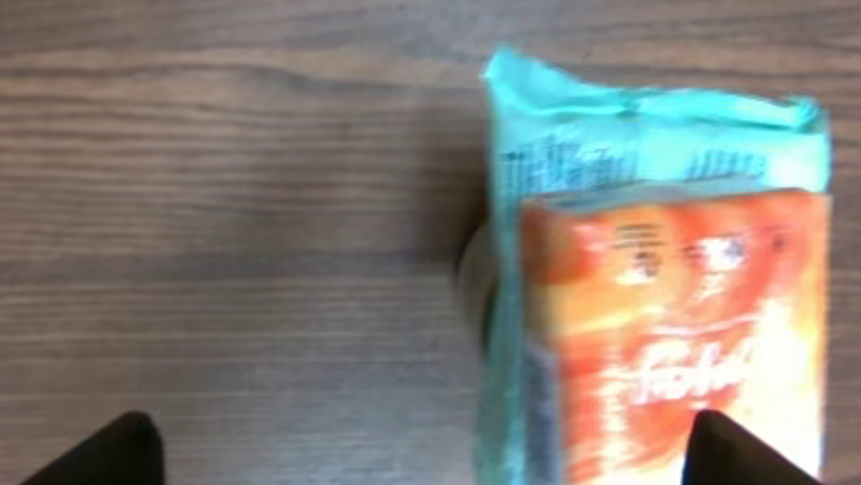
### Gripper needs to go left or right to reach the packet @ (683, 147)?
The packet @ (683, 147)? right.

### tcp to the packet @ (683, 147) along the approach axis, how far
0.067 m forward.

